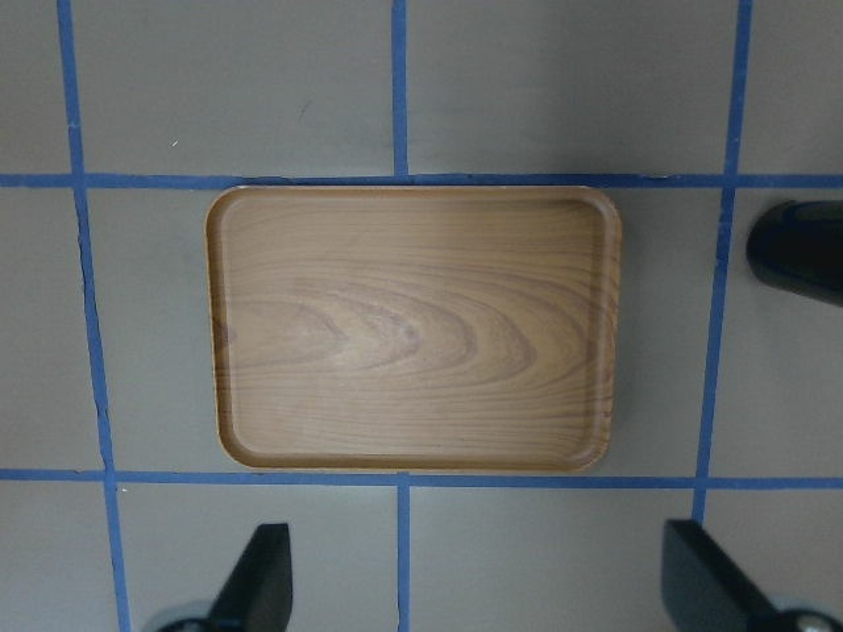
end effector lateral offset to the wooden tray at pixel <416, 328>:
0.8 in to the left
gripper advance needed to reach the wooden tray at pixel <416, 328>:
12.5 in
